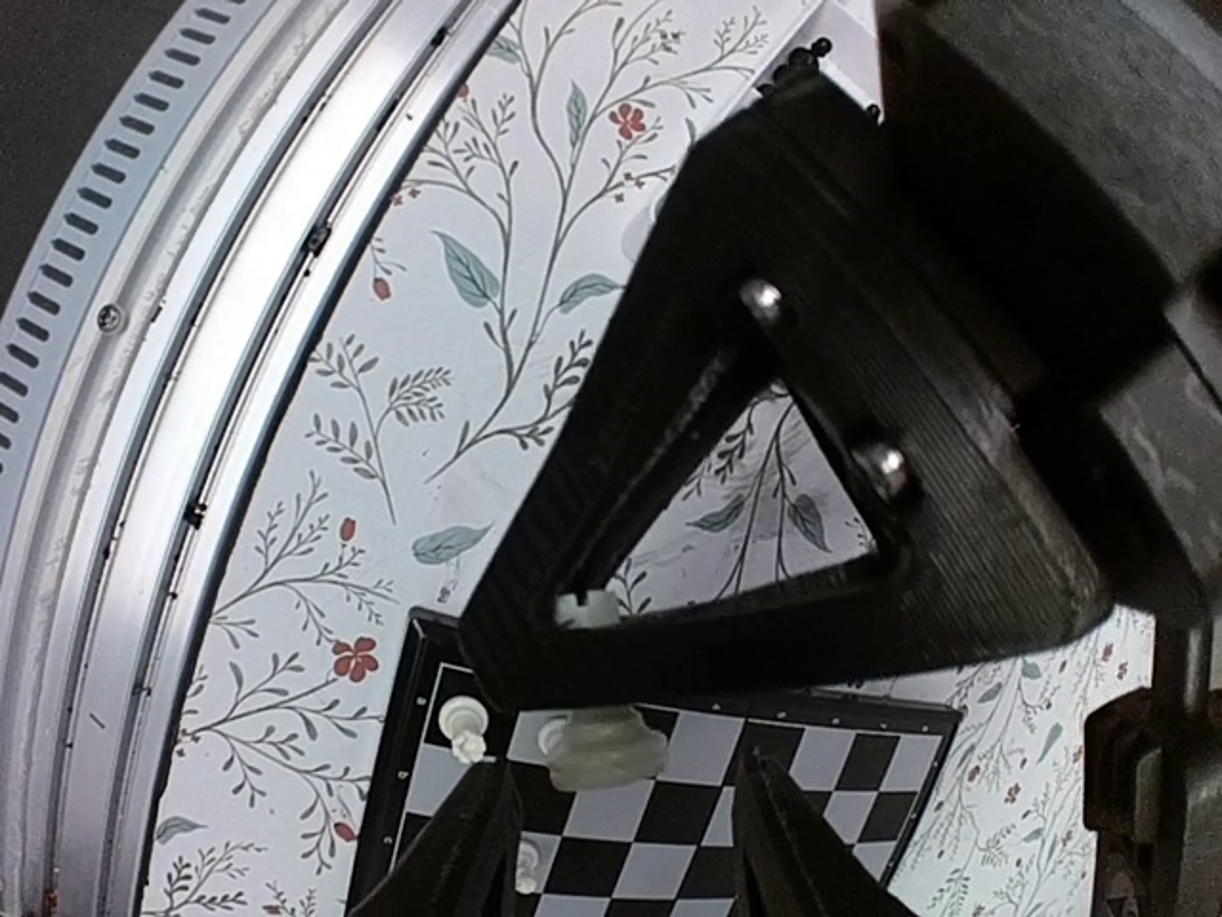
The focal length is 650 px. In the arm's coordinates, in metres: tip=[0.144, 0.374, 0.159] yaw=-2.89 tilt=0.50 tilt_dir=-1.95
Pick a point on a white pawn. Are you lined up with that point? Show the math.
White pawn: at (464, 717)
Spot straight below the gripper: (495, 582)
Offset right in the picture ≈ -0.017 m
Offset up in the picture ≈ -0.042 m
Picture right, in the arm's axes = (cos(yaw), sin(yaw)) = (cos(-2.89), sin(-2.89)) = (-0.969, -0.249)
Picture up, in the arm's axes = (-sin(yaw), cos(yaw)) = (0.249, -0.969)
Move = offset right · picture right + offset up · picture up = -0.017 · (-0.969, -0.249) + (-0.042) · (0.249, -0.969) = (0.006, 0.045) m
New position = tip + move = (0.144, 0.374) + (0.006, 0.045) = (0.150, 0.419) m
Distance to move = √(0.006² + 0.045²) = 0.045 m
Lined up (within 0.02 m)? 0.045 ≥ 0.02, so no
